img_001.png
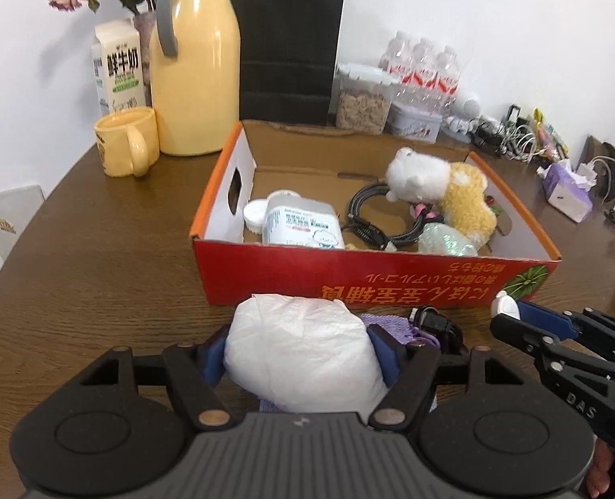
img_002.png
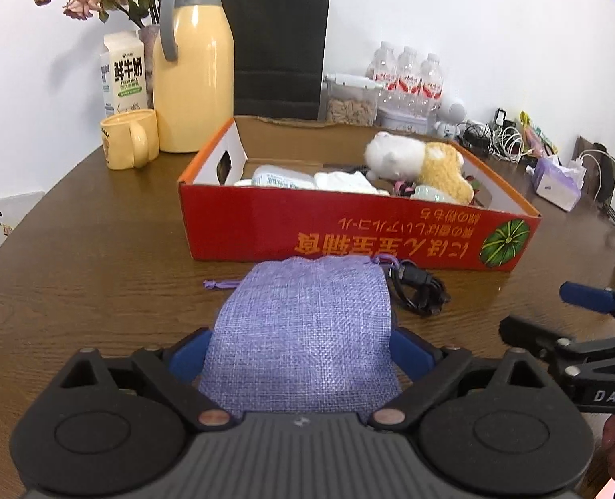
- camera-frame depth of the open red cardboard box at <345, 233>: 9.1 inches.
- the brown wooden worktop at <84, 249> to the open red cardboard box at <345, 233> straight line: 10.0 inches.
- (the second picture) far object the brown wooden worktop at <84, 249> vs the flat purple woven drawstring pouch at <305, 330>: The brown wooden worktop.
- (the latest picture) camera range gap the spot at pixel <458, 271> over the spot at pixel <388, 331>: 4.9 inches.
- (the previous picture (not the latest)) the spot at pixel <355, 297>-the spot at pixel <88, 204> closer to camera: The spot at pixel <355, 297>.
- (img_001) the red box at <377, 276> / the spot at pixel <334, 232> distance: 2.2 inches.
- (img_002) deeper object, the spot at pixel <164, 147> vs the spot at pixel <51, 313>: The spot at pixel <164, 147>.
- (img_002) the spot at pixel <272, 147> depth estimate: 16.2 inches.
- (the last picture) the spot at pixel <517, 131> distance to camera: 26.1 inches.
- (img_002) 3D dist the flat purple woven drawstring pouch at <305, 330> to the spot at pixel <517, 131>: 35.1 inches.
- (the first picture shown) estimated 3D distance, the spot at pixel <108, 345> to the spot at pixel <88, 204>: 9.0 inches.
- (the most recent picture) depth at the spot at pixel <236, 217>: 8.5 inches.
